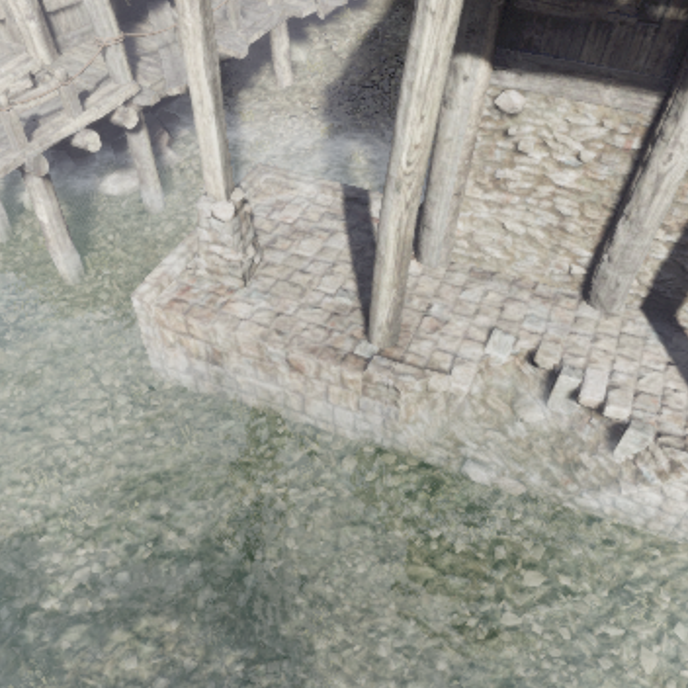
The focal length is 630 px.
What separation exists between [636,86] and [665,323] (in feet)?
10.7

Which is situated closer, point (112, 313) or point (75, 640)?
point (75, 640)

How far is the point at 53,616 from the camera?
734 centimetres

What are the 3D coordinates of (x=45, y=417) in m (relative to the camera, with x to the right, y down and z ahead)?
(-4.74, 1.23, 9.81)

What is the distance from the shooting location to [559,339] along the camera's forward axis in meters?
8.92

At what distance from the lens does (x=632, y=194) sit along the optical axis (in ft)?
27.1

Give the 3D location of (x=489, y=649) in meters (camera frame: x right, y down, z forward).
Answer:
(1.73, 3.65, 6.94)

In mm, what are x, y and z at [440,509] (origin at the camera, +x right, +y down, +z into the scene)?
(1334, 2316, 8364)

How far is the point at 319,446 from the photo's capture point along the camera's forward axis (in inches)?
362

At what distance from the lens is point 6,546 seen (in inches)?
319

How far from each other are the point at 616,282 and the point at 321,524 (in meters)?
5.29

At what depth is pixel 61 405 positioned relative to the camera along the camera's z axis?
9.96m

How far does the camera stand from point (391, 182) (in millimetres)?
7184

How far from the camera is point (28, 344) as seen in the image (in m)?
11.0

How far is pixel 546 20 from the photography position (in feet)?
25.6

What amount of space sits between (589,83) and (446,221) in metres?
2.45

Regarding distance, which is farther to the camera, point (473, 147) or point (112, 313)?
point (112, 313)

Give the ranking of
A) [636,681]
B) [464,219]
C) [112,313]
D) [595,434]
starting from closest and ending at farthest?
[636,681] → [595,434] → [464,219] → [112,313]

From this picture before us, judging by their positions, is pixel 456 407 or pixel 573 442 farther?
pixel 456 407

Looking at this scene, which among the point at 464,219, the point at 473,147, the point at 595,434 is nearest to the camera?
the point at 595,434

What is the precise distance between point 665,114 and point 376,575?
635 centimetres

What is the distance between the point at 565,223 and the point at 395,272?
2841mm

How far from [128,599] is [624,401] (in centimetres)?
681
